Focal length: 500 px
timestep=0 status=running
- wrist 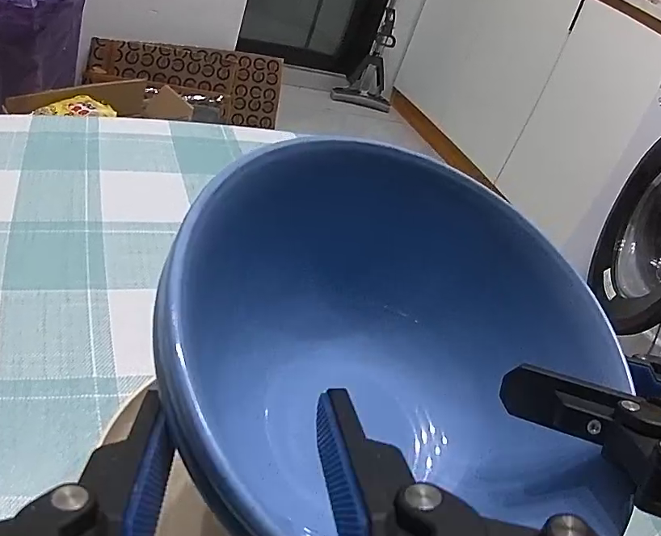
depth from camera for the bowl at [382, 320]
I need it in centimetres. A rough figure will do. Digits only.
21
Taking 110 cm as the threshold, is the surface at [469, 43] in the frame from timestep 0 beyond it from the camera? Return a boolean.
true
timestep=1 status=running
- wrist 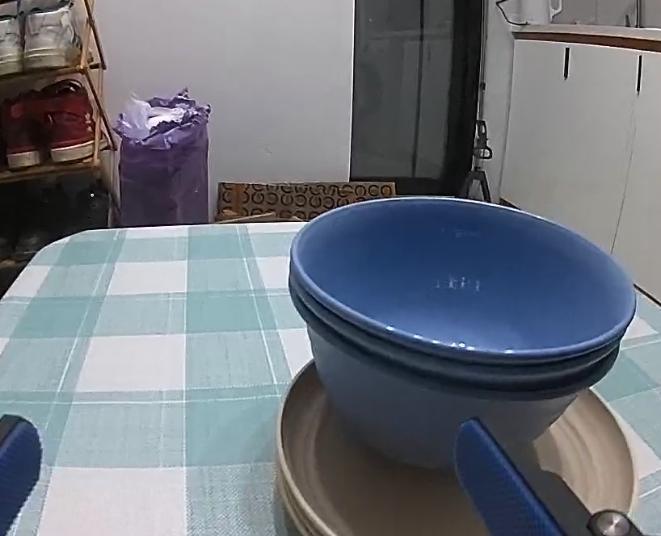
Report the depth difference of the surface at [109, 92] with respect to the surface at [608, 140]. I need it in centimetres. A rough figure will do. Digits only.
-39
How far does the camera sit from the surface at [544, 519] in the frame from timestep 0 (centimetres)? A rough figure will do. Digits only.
14
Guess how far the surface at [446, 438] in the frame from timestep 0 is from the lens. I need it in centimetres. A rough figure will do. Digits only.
19
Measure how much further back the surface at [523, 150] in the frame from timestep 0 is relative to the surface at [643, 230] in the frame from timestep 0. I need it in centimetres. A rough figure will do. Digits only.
49
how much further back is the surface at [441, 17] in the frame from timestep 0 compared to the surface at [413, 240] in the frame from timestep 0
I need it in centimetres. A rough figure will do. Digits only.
163
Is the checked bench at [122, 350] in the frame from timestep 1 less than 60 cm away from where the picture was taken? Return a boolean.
true
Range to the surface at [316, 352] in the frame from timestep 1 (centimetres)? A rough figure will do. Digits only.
21
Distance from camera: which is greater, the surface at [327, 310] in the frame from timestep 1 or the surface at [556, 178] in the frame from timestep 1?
surface at [556, 178] in the frame from timestep 1
